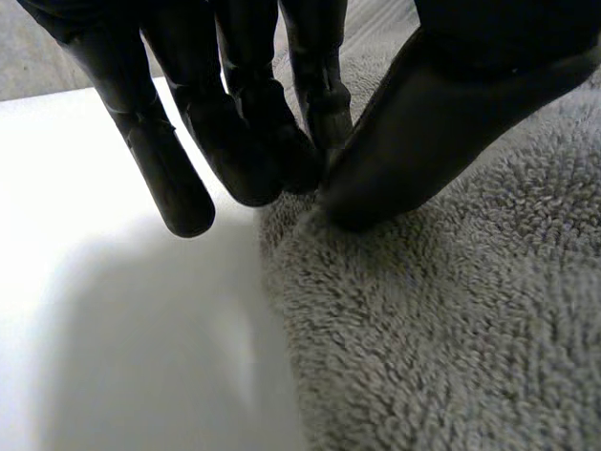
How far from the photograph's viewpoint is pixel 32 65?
0.523 m

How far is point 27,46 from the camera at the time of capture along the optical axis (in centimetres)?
51.2

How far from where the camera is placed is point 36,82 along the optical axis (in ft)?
1.749

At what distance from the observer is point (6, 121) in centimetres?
43.9

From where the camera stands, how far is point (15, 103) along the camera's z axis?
49.6 centimetres

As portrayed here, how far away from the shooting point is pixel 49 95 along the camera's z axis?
1.734 feet
